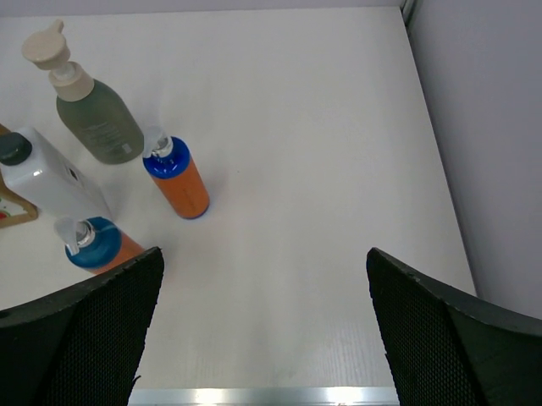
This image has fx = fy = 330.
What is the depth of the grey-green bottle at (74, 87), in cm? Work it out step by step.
True size ≈ 20.5 cm
Endpoints: (33, 33), (129, 159)
Size in pixels = √((129 − 33)² + (159 − 33)²) = 158 px
Depth = focal length × true size ÷ size in pixels = 330 × 20.5 ÷ 158 = 42.8 cm
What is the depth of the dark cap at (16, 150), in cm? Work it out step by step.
True size ≈ 3.4 cm
Endpoints: (16, 133), (16, 164)
Size in pixels = 164 − 133 = 31 px
Depth = focal length × true size ÷ size in pixels = 330 × 3.4 ÷ 31 = 36.2 cm
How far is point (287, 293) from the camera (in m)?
0.45
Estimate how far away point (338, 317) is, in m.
0.44
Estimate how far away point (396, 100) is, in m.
0.59
